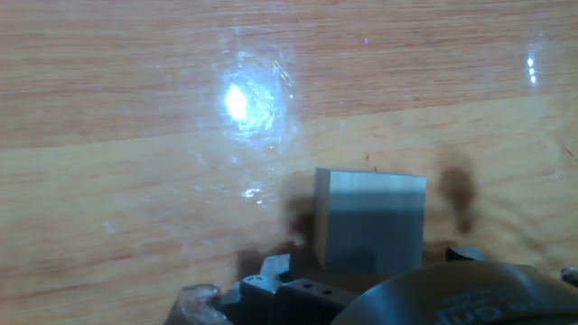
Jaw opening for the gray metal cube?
6.8 cm.
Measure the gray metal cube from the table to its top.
5.8 cm.
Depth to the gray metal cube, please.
24.5 cm.
